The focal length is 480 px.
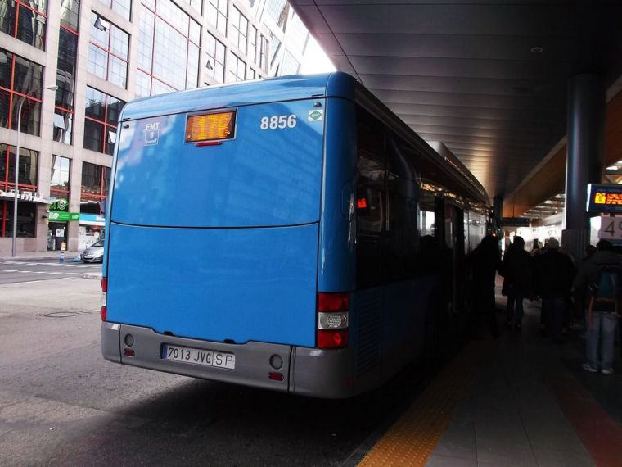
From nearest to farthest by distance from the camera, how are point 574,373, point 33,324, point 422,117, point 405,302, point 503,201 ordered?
point 405,302, point 574,373, point 33,324, point 422,117, point 503,201

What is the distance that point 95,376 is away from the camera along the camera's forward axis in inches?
223

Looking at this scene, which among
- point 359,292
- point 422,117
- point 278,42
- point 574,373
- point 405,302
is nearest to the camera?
point 359,292

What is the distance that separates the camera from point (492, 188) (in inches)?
1336

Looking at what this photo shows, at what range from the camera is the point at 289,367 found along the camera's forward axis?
3.67 metres

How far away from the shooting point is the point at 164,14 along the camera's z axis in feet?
161

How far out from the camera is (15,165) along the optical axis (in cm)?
3503

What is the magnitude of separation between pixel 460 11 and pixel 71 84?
3877 cm

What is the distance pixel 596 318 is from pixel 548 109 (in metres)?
9.64

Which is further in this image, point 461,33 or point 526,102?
point 526,102

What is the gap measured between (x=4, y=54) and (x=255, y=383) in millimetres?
40051

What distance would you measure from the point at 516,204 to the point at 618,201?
115ft

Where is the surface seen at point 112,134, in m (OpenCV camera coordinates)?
(-18.56, -9.22, 44.56)

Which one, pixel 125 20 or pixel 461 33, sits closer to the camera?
pixel 461 33

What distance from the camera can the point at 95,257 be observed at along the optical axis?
28031 millimetres

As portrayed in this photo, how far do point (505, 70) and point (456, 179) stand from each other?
5.17 meters

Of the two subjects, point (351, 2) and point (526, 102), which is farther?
point (526, 102)

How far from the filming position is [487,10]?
28.9 feet

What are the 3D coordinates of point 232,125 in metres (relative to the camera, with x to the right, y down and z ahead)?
(-0.67, -0.92, 4.09)

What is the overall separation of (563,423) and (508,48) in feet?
27.7

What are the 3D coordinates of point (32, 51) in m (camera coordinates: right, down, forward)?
(-21.03, -13.74, 35.97)

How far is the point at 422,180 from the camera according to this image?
18.7 ft

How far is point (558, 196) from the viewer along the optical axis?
35.2 metres
